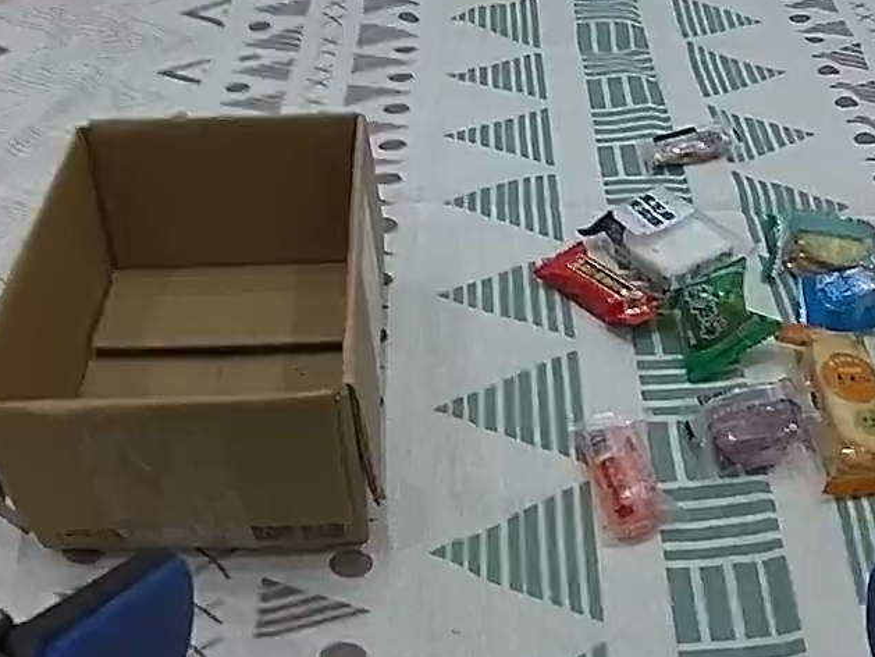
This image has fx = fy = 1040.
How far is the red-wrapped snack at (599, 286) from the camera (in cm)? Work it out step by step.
Actual size ≈ 6.4 cm
Endpoints: (553, 255), (651, 321)
Size in the image = √((651 - 553)² + (321 - 255)²) = 118 px
Depth = focal length × actual size / size in the image = 1040 × 6.4 / 118 = 56.4 cm
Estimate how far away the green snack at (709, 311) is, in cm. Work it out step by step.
Actual size ≈ 4.7 cm
Endpoints: (691, 279), (739, 361)
Size in the image = √((739 - 691)² + (361 - 279)²) = 95 px
Depth = focal length × actual size / size in the image = 1040 × 4.7 / 95 = 51.5 cm
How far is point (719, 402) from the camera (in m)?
0.47
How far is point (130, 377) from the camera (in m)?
0.48
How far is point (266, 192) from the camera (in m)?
0.51
